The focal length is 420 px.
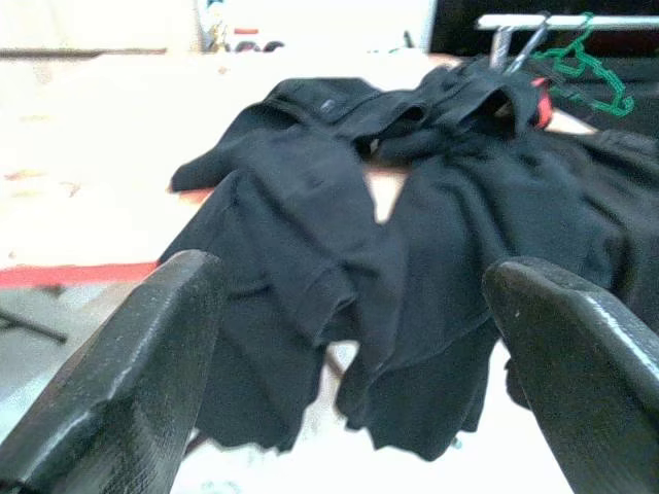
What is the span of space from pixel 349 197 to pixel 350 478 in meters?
0.800

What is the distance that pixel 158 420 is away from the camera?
0.062 meters

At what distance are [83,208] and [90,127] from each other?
23.4 centimetres

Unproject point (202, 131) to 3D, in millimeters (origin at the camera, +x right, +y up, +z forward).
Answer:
(-161, 143, 512)

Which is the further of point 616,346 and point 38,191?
point 38,191

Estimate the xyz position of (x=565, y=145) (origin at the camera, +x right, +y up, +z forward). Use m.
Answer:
(0.254, 0.111, 0.452)

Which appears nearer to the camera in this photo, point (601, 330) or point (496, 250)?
point (601, 330)

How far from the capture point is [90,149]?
455mm

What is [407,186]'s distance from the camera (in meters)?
0.350

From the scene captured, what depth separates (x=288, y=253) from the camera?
0.854 ft

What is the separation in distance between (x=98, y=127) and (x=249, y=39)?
100.9 cm

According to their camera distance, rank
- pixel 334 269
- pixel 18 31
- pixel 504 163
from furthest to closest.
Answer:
pixel 18 31
pixel 504 163
pixel 334 269

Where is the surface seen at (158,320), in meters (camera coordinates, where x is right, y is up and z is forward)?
(-0.028, -0.012, 0.066)

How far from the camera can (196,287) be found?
8.0cm

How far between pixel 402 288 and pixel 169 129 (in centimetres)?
39.6

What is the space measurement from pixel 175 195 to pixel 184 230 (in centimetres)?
10.0

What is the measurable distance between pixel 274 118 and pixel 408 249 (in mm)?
206

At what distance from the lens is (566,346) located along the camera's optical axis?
0.071 metres

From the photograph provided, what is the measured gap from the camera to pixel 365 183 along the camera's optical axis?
1.010 ft

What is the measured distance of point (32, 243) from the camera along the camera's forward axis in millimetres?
303

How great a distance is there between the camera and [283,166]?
316mm

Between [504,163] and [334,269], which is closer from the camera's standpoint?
[334,269]

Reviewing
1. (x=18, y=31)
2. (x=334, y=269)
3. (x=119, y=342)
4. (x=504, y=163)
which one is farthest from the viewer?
(x=18, y=31)
